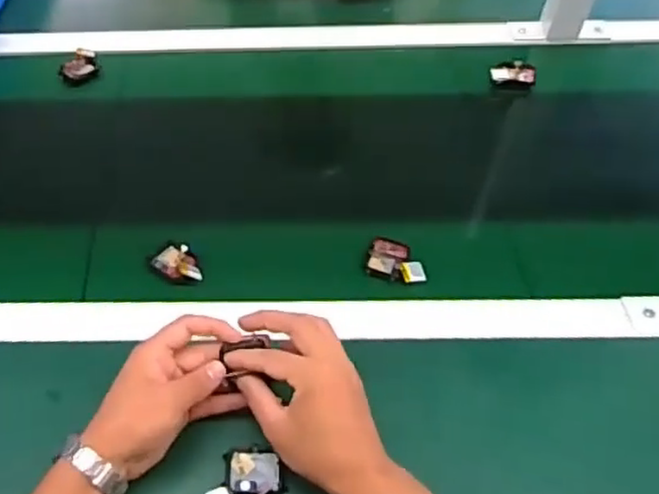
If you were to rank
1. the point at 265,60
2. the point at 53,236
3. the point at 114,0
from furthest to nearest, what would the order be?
1. the point at 53,236
2. the point at 114,0
3. the point at 265,60

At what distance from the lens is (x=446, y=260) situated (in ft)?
2.070

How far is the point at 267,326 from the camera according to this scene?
1.654 feet

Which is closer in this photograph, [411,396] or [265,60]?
[411,396]

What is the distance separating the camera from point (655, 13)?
3.895 feet

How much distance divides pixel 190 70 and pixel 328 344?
0.496 m

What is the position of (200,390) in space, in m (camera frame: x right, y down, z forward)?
(-0.094, 0.105, 0.484)

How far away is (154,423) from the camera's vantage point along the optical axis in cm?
46.1

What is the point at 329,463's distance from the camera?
453 millimetres

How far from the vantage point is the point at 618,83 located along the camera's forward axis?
96.4 cm

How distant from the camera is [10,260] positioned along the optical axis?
1163mm

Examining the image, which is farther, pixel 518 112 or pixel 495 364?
pixel 518 112

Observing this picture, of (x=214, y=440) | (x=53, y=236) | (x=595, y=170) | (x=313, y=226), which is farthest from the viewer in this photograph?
(x=53, y=236)

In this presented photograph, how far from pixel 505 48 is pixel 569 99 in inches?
8.00

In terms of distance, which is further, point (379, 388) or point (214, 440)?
point (379, 388)

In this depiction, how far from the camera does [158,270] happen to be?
0.617 metres

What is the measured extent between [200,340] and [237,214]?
0.409 m

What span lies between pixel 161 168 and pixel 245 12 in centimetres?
27.3

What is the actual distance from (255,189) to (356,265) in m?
0.306

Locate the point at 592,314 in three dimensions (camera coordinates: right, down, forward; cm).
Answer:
(22.5, 6.0, 62.4)

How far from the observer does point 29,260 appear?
118.7 cm

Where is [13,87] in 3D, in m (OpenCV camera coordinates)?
(-0.382, -0.193, 0.794)

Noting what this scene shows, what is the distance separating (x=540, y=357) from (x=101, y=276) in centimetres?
39.1
